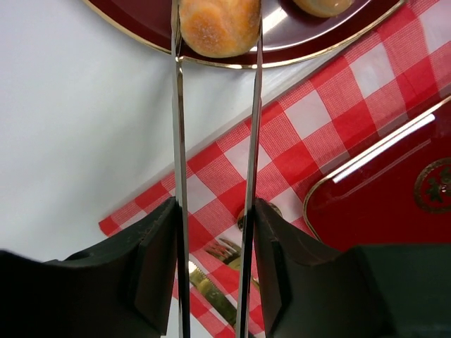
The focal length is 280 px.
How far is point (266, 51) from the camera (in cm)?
19.9
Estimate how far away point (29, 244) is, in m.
0.255
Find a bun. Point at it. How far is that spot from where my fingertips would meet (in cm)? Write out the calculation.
Where the fingertips would meet: at (215, 203), depth ≈ 14.9 cm
Bun: at (220, 24), depth ≈ 15.9 cm
Forward = object depth − fingertip depth = 15.9 − 14.9 = 1.0 cm
Right of the fingertips ≈ 0.2 cm
Down from the fingertips ≈ -10.2 cm
Total distance = √(forward² + right² + down²) = √(1.0² + 0.2² + (-10.2)²) = 10.3 cm
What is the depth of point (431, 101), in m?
0.224
